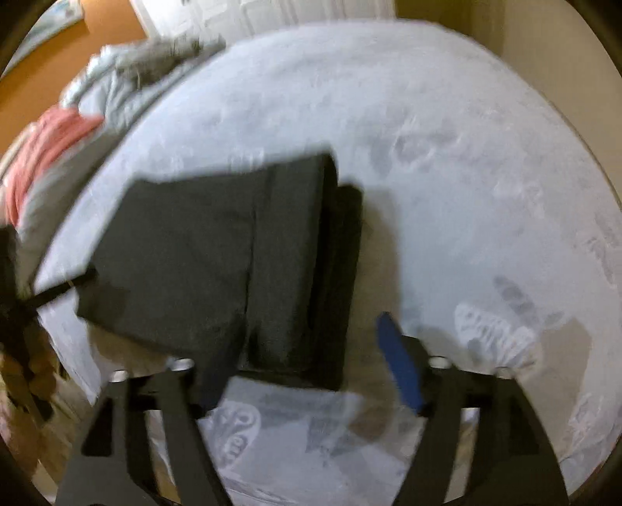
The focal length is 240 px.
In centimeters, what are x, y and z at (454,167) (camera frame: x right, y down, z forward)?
(15.3, -8.9, 20.6)

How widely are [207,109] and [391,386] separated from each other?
584 mm

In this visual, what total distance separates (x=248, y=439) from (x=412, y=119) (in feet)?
1.249

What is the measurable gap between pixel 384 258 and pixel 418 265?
27 millimetres

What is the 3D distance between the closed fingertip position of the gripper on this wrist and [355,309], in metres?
0.047

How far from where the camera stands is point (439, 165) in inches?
8.31

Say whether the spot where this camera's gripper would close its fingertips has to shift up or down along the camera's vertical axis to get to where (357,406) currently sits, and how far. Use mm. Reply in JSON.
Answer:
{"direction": "down", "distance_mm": 64}

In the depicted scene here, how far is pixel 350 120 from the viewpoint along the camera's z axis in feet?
0.916

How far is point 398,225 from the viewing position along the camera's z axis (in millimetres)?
188

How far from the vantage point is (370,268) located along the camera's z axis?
17.6 centimetres

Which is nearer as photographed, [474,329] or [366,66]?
[474,329]

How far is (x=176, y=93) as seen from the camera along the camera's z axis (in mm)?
651

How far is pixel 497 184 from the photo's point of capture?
0.185 m

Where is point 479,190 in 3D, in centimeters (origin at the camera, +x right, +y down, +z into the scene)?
(16.7, -6.1, 18.6)

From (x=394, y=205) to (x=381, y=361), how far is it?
0.130m

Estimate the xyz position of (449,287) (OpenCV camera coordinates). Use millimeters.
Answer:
(104, 26, 153)

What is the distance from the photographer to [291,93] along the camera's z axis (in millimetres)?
364

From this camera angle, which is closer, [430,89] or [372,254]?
[372,254]

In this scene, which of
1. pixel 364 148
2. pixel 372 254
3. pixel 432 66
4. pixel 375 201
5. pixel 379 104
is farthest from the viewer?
pixel 432 66

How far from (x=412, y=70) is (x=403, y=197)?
38.2cm

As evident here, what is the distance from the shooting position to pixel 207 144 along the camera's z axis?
335 millimetres

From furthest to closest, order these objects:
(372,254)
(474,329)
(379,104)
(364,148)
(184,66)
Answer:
1. (184,66)
2. (379,104)
3. (364,148)
4. (372,254)
5. (474,329)

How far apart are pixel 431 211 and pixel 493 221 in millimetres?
63

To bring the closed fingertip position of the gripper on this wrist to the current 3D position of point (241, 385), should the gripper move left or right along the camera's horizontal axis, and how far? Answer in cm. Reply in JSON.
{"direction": "left", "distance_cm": 5.2}

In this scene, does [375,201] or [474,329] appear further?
[375,201]

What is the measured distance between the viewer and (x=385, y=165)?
22.5 centimetres

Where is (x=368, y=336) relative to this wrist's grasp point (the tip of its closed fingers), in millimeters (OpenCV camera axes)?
(39, 21, 23)
